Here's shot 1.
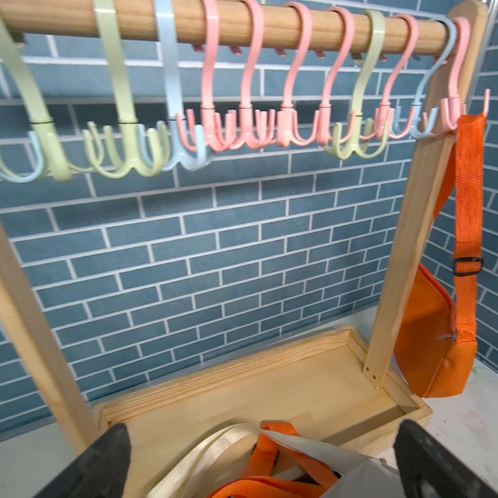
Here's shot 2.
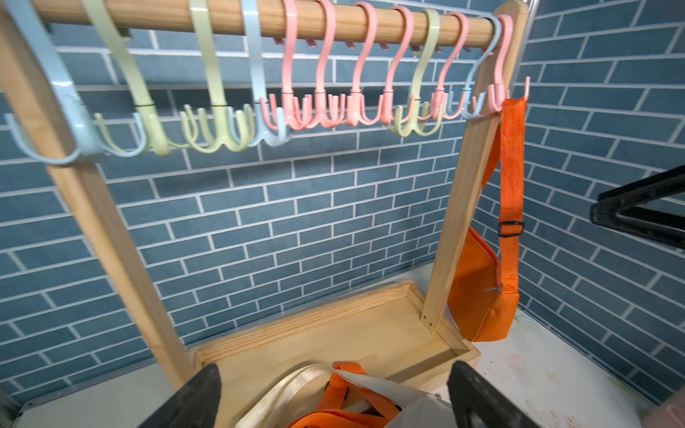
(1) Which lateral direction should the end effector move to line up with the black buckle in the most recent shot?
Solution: Right.
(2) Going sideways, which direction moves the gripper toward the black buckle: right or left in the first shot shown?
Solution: Right.
